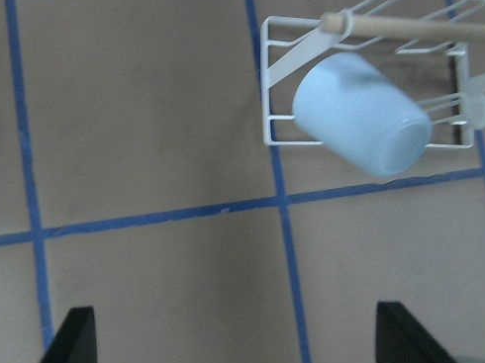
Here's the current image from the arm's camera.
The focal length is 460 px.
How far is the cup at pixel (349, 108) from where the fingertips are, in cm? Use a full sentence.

The straight-line distance between the gripper tips and the cup at pixel (349, 108) is 22.2 centimeters.

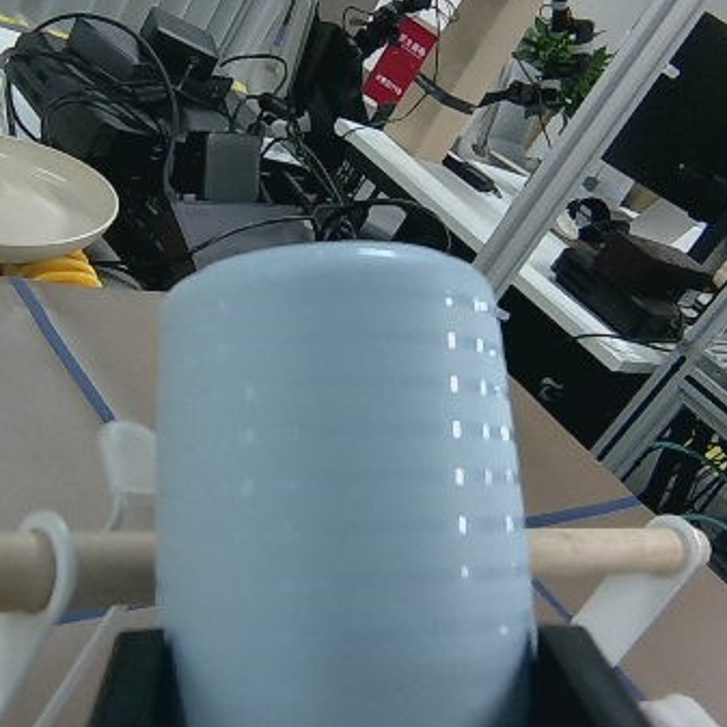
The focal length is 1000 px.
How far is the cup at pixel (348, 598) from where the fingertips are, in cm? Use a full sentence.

The straight-line distance between the gripper tips and the cup at pixel (348, 598) is 3.9 centimeters.

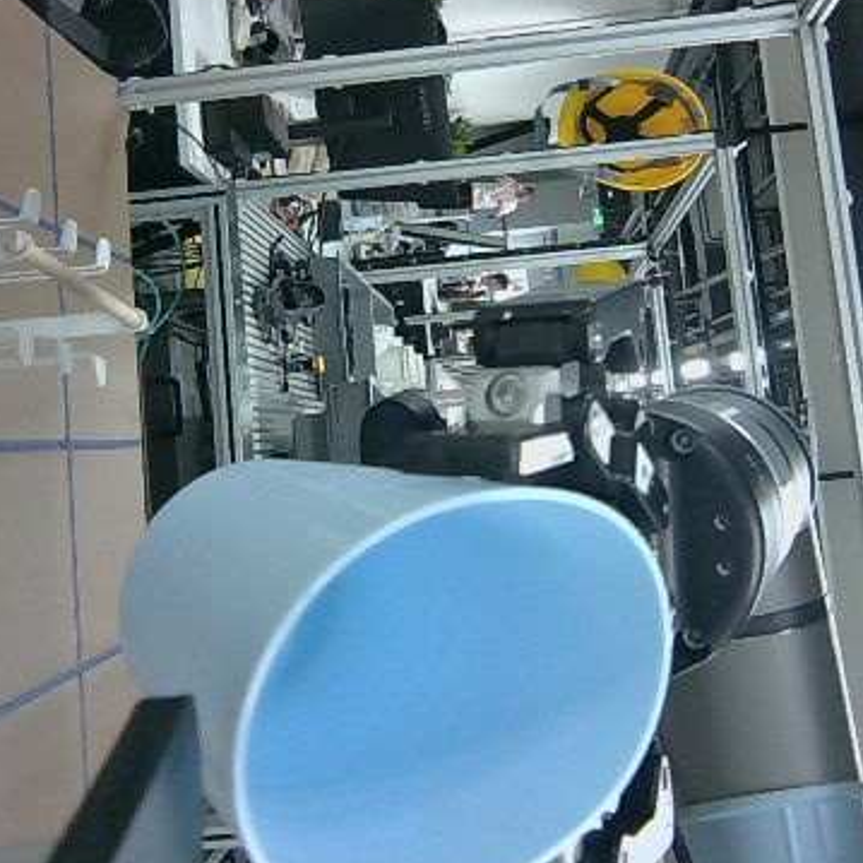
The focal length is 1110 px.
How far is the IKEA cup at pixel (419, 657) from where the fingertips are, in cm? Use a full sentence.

The straight-line distance between the gripper tips and the IKEA cup at pixel (419, 657) is 11.0 centimeters.

